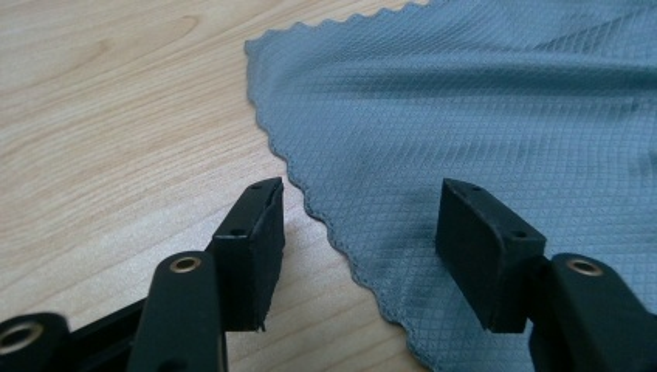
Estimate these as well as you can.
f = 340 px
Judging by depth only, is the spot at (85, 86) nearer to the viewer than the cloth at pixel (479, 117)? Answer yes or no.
no
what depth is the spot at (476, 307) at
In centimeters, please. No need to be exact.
7
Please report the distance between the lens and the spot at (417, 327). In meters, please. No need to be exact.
0.08
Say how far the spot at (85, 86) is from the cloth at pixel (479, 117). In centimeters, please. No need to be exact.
16
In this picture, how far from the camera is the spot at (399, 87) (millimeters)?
120
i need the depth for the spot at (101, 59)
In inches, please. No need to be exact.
6
